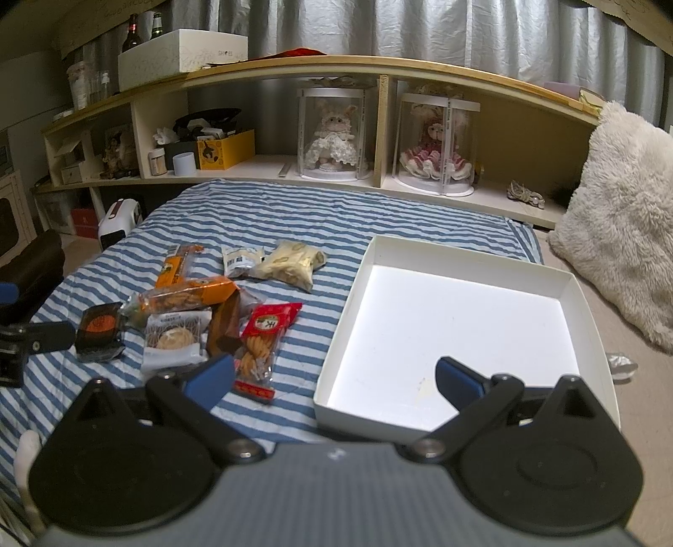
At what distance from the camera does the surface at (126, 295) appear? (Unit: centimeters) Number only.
38.0
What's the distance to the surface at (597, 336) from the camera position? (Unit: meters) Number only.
0.286
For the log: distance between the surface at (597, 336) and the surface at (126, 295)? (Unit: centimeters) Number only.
64.1
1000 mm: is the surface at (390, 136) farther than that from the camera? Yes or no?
No
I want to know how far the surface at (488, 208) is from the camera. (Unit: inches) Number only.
24.3
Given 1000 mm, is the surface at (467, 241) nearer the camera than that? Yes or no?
Yes
